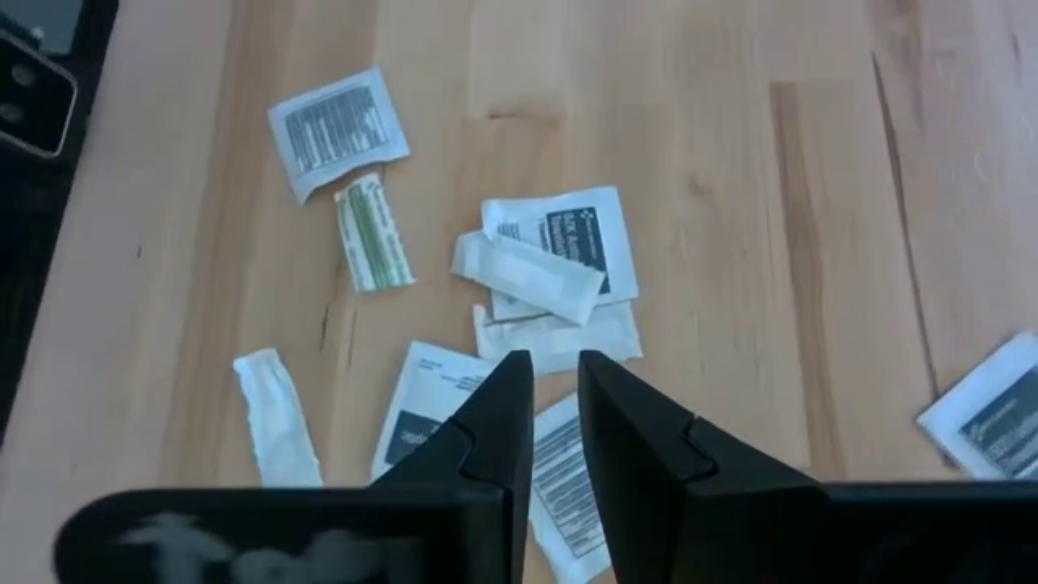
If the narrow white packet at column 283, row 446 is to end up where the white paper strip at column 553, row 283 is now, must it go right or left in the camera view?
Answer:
Right
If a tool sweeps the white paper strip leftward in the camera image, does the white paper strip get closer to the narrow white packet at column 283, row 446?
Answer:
Yes
